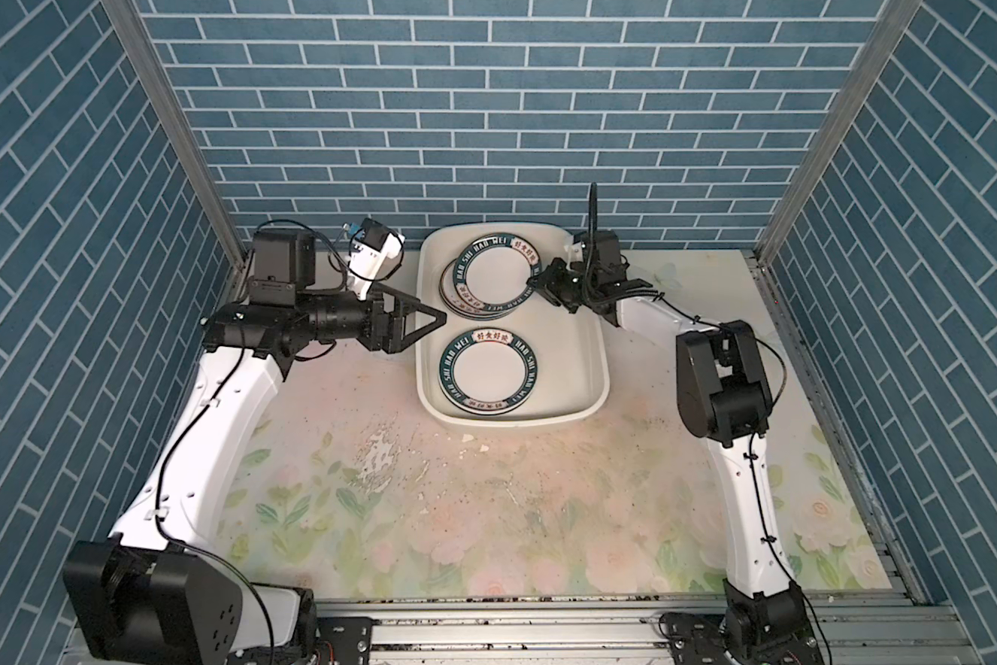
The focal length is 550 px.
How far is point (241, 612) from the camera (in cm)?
47.5
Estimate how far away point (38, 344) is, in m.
0.709
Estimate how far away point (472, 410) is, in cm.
95.8
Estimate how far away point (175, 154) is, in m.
1.036
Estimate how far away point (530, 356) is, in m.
1.026
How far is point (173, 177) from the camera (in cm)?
102.4
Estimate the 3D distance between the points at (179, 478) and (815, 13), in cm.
107.1
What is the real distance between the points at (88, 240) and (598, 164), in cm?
86.8
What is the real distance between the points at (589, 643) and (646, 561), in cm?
14.4
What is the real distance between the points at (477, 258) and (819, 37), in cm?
70.0
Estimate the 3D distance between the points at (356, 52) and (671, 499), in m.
0.895
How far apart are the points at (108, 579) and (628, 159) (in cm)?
100.6
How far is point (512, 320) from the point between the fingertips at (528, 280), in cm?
8.3
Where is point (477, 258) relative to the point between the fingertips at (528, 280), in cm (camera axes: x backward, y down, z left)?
-5.2, -4.9, 10.0
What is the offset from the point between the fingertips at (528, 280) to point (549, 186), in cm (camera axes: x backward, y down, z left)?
-4.2, -19.4, -4.7
